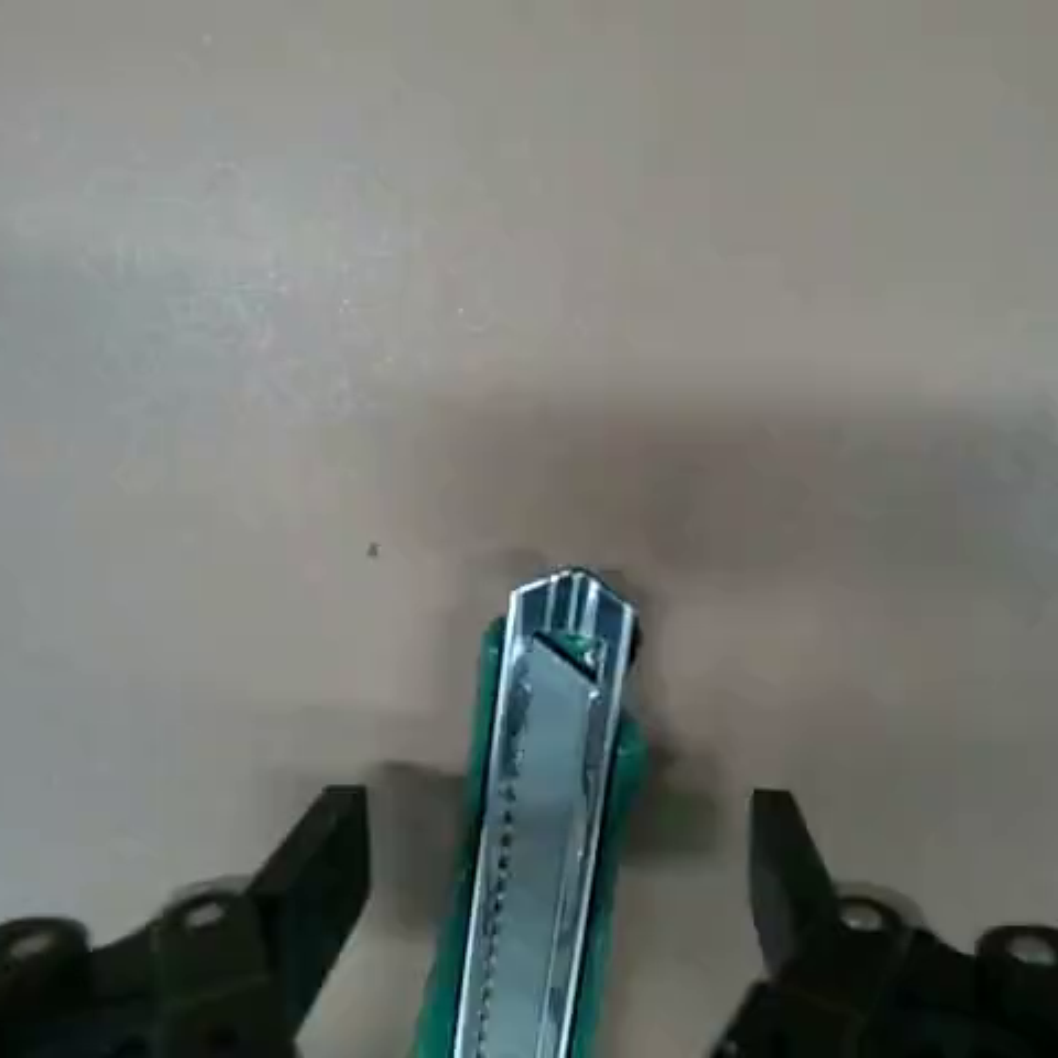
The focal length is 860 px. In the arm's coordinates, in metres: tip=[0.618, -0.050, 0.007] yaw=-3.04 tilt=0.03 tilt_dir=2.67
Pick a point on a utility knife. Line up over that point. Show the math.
Utility knife: at (543, 814)
Where the gripper would land: (562, 818)
Gap right in the image ≈ -0.002 m
Gap up in the image ≈ 0.005 m
Image right, in the arm's axes = (cos(yaw), sin(yaw)) = (cos(-3.04), sin(-3.04)) = (-0.995, -0.101)
Image up, in the arm's axes = (-sin(yaw), cos(yaw)) = (0.101, -0.995)
Move = gap right * image right + gap up * image up = -0.002 * (-0.995, -0.101) + 0.005 * (0.101, -0.995) = (0.002, -0.005) m
New position = tip + move = (0.618, -0.050) + (0.002, -0.005) = (0.620, -0.055) m
Length of the move = sqrt(0.002^2 + (-0.005)^2) = 0.005 m
Already lined up (within 0.02 m)? 0.005 < 0.02, so yes
